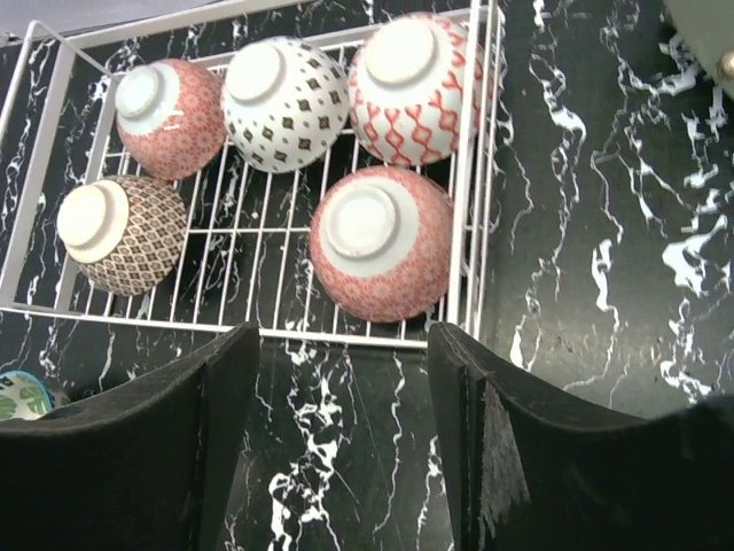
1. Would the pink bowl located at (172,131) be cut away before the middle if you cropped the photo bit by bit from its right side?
No.
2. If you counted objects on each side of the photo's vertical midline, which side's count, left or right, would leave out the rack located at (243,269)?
Right.
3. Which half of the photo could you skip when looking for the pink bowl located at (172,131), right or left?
Right.
